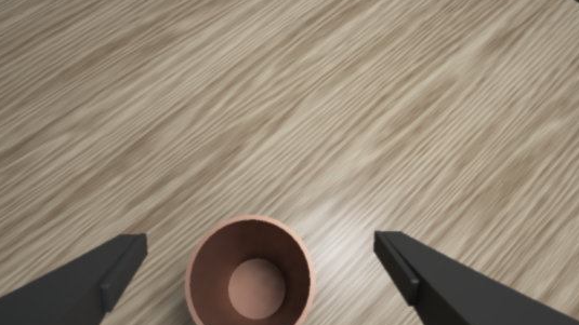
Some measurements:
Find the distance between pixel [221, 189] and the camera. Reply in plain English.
Looks like 14.3in.
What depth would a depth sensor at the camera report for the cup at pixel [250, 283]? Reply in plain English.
About 12.9in from the camera.
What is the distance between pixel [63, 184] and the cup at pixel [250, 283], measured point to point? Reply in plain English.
I get 8.4in.
